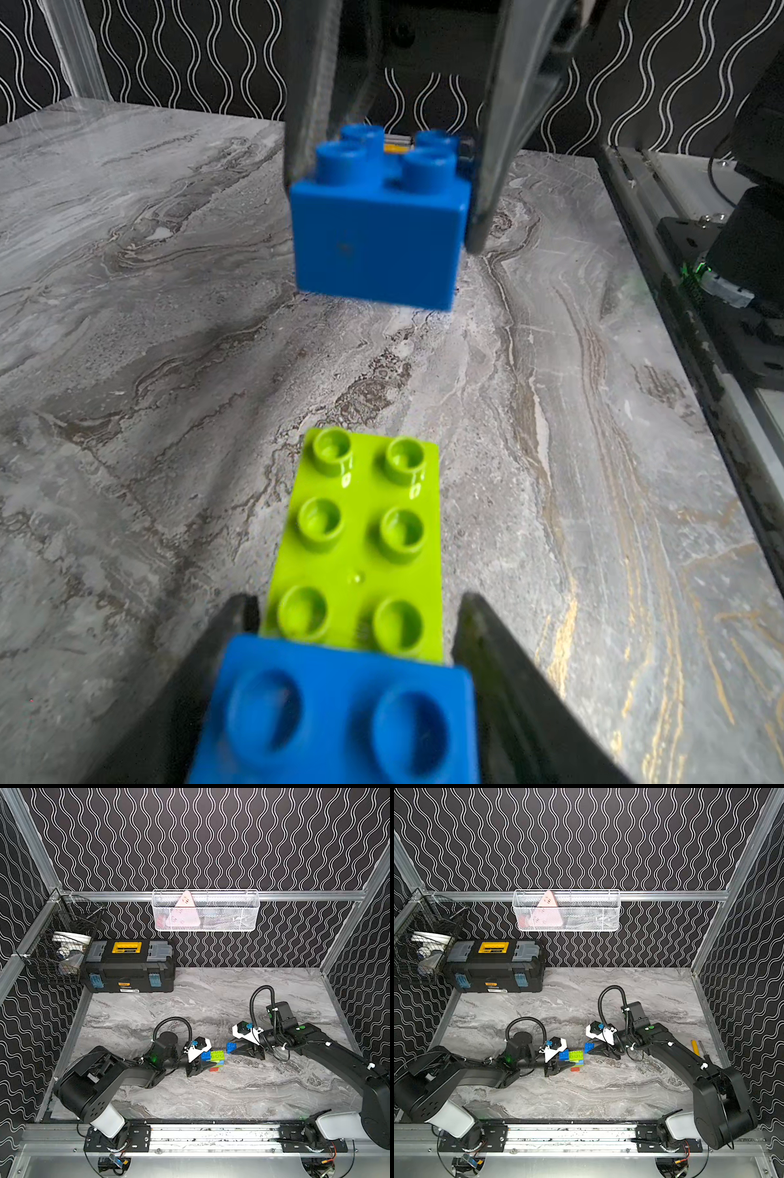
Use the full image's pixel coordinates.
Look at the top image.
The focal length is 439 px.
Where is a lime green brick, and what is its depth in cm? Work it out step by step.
Location: (360, 534)
Opposite edges: (285, 528), (440, 552)
Span in pixels = sqrt((440 - 285)^2 + (552 - 528)^2) = 157 px
True span ≈ 3.1 cm
Depth = focal length * true span / span in pixels = 439 * 3.1 / 157 = 8.7 cm
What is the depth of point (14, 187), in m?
0.423
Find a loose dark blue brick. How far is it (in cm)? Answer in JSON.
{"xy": [375, 252], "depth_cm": 9.1}
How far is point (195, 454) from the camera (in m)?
0.225
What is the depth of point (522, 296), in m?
0.334
